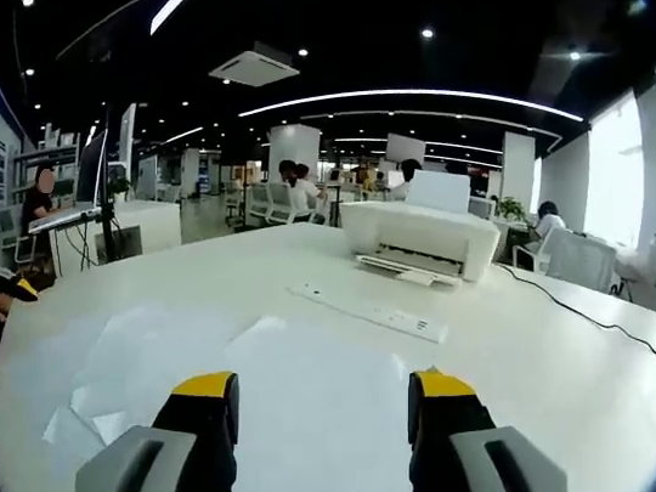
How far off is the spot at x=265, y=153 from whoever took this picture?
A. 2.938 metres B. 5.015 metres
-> B
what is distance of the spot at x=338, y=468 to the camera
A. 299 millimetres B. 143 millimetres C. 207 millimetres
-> B
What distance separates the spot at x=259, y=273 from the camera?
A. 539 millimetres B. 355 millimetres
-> A
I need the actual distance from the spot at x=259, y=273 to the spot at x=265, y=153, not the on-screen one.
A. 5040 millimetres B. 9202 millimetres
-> A
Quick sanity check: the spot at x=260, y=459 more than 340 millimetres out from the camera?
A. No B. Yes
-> A
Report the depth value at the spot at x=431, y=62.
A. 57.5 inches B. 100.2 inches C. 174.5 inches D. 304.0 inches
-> B
